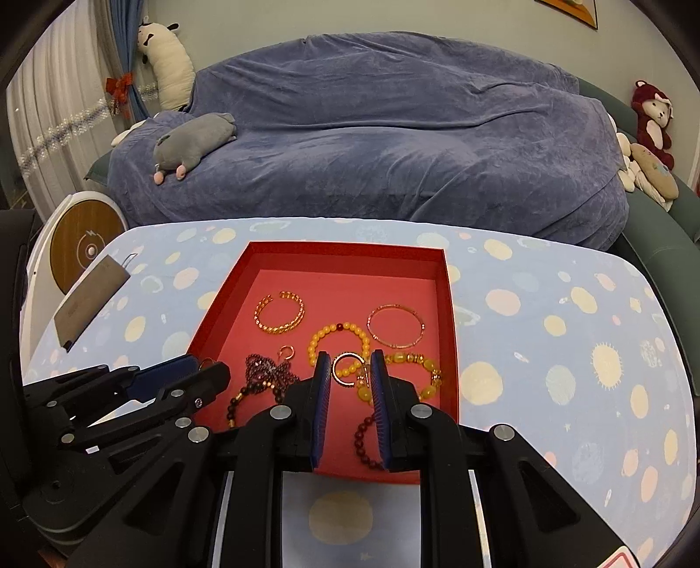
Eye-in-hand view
Q: distance camera pixel (371, 204)
A: Close to 0.82 meters.
Q: As seen in the photo, which lies farther from the camera: pixel (233, 351) or pixel (403, 398)?
A: Probably pixel (233, 351).
Q: Please verify whether the lens is less than 0.1 meters from pixel (372, 321).
A: No
Q: What's the depth to pixel (401, 433)?
A: Depth: 0.07 meters.
Q: What is the depth value of pixel (188, 392)?
A: It's 0.11 meters away.
Q: Say how far pixel (214, 320) is from pixel (188, 392).
A: Approximately 0.17 meters.
Q: Under 0.5 meters from the camera, pixel (214, 320)?
A: Yes
